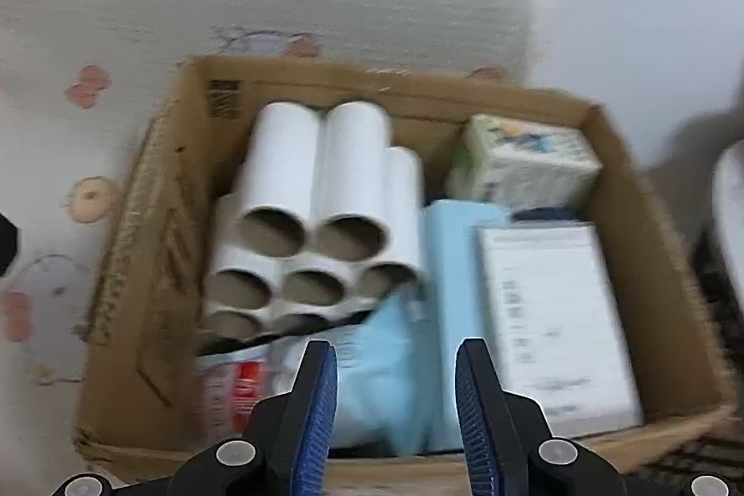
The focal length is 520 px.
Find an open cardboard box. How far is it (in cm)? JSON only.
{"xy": [148, 291], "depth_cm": 22.5}
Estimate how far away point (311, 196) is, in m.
0.281
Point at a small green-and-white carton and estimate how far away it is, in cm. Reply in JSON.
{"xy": [524, 165], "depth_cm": 32.3}
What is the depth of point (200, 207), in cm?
30.8
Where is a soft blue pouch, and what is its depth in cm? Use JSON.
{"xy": [383, 373], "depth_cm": 27.3}
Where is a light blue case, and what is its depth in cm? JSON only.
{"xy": [454, 291], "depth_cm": 29.2}
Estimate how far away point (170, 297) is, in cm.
25.4
